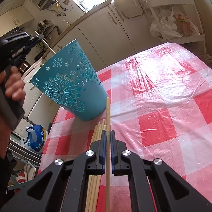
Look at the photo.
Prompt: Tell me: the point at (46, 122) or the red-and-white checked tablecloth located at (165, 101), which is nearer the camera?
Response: red-and-white checked tablecloth located at (165, 101)

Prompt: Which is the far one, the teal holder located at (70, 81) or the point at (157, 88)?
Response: point at (157, 88)

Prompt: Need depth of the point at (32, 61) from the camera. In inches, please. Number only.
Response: 54.3

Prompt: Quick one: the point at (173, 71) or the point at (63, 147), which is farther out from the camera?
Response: point at (63, 147)

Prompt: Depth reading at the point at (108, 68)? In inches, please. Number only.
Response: 14.2

